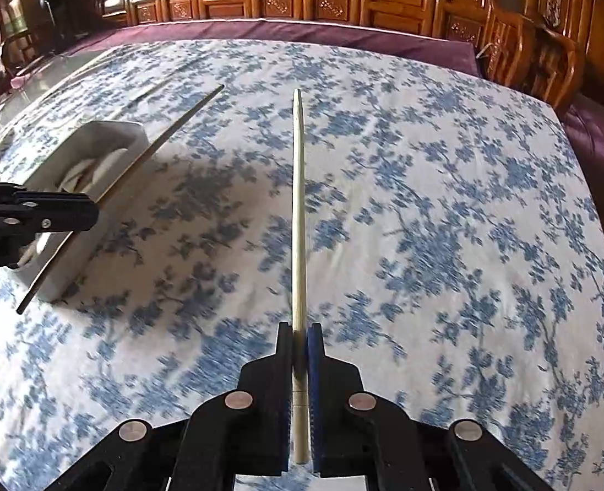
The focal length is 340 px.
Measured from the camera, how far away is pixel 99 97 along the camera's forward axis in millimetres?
510

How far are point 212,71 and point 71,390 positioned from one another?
20.77 inches

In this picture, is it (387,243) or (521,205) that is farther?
(521,205)

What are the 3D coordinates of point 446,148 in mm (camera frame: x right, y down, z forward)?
(178, -119, 378)

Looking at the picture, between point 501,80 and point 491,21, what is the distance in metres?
0.40

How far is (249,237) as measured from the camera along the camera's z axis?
296 millimetres

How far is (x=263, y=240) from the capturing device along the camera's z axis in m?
0.29

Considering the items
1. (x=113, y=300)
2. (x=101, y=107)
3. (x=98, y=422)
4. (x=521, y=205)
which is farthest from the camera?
(x=101, y=107)

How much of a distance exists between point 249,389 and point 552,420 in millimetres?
250

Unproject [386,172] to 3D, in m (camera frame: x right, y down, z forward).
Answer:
(0.090, -0.078, 0.348)

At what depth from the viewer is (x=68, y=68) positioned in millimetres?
677

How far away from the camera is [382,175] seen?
0.34 m

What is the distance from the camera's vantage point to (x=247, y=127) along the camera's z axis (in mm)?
404

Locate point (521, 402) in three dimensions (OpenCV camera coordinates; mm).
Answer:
(166, 117, 197)

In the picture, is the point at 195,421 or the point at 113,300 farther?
the point at 113,300

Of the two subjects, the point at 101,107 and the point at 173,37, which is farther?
the point at 173,37

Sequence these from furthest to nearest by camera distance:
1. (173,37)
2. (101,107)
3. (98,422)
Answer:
(173,37) → (101,107) → (98,422)

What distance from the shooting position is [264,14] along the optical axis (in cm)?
113.7

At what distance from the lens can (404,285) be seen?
0.26 metres

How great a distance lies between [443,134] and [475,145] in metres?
0.04

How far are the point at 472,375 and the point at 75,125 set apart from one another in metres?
0.64

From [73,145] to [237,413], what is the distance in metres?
0.41

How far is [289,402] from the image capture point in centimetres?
8.2
